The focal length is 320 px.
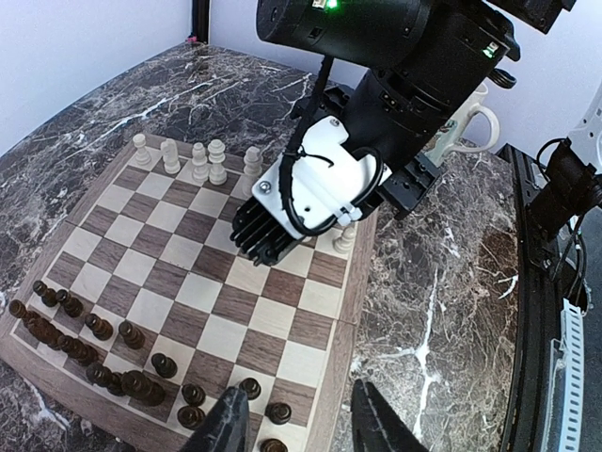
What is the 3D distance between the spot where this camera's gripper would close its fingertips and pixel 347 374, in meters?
0.146

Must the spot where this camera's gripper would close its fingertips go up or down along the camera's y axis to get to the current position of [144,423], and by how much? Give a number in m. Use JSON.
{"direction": "down", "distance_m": 0.080}

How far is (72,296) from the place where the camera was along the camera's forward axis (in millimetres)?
221

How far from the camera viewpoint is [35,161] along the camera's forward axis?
33.5cm

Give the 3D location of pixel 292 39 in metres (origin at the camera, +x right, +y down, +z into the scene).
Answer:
(0.000, -0.074, 0.113)

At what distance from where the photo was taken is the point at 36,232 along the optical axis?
0.275 m

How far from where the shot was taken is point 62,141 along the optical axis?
0.364 metres

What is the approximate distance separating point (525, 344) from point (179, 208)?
1.283ft

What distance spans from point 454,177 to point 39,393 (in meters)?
0.553

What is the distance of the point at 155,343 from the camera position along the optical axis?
0.702 feet

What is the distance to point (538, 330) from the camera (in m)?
0.288

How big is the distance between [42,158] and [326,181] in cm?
40.4

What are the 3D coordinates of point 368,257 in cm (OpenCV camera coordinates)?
(6.8, 2.7, 28.6)

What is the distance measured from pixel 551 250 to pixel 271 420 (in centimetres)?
42.8

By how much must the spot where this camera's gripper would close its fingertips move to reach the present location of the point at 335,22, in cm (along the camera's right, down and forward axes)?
(1.4, -13.2, 1.3)

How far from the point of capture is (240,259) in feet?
0.878

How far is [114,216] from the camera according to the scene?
27.4 centimetres

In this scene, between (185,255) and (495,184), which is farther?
(495,184)

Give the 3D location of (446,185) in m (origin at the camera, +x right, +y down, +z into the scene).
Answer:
(0.215, -0.059, 0.415)

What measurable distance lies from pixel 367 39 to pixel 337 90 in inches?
4.62

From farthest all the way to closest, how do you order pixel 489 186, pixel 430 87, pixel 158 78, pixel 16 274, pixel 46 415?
1. pixel 158 78
2. pixel 489 186
3. pixel 16 274
4. pixel 46 415
5. pixel 430 87

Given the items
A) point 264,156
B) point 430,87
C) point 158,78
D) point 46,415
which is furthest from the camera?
point 158,78

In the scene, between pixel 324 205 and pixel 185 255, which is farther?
pixel 185 255

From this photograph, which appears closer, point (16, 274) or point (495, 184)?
point (16, 274)

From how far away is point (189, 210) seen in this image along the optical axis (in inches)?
11.41

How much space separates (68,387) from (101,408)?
0.032 m

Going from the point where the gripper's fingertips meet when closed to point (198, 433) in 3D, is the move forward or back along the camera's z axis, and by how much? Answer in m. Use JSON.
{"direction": "back", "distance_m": 0.027}
